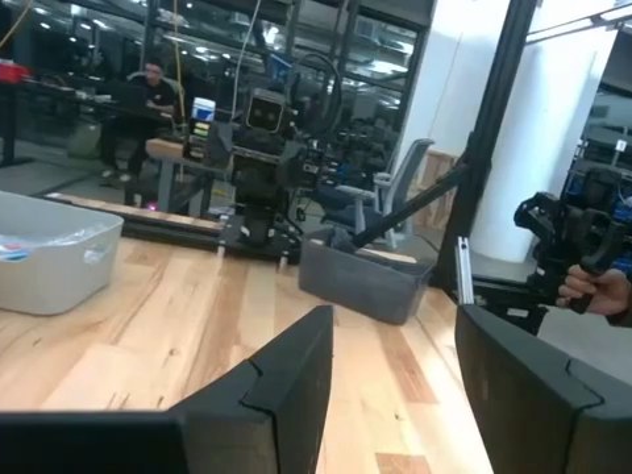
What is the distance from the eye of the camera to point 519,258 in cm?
424.6

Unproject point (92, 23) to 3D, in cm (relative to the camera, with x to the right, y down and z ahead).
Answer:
(-200.5, -193.9, 407.6)

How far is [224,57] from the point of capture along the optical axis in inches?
170.30

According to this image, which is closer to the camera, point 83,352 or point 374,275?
point 83,352

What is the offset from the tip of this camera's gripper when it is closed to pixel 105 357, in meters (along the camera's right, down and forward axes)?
(-0.217, 0.093, 0.310)

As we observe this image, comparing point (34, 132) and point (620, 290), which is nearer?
point (620, 290)

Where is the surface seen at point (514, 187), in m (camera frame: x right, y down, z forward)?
(1.987, -0.496, 4.085)

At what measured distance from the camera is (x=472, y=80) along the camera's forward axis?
4101 mm

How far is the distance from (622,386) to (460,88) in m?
4.553

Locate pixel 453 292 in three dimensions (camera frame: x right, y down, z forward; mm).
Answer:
(260, 106, 781)

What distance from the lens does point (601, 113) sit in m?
4.306

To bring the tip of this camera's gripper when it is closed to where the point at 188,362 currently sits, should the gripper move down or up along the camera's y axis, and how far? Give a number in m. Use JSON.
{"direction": "down", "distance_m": 0.104}

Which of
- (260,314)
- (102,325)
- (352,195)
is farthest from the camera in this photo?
(352,195)

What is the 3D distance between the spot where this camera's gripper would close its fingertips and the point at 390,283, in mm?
494

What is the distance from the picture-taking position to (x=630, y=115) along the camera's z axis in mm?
4270

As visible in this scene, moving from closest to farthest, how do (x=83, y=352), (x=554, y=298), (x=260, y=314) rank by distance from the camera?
(x=83, y=352) < (x=260, y=314) < (x=554, y=298)

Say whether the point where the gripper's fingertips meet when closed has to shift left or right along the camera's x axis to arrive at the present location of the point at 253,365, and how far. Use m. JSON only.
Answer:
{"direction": "left", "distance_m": 0.032}

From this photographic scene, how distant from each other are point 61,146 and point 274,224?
171.36 inches

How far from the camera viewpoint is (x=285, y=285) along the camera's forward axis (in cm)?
67.3

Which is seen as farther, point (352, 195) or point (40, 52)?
point (40, 52)

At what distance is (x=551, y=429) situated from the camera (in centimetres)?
6.1

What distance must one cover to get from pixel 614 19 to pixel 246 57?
328.1 centimetres

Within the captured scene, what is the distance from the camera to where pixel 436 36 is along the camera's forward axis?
13.294ft

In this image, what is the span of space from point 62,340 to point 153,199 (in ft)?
7.285

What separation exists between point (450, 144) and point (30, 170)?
3.862 meters

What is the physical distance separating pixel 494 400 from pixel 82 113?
4823 millimetres

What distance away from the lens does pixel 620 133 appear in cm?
432.5
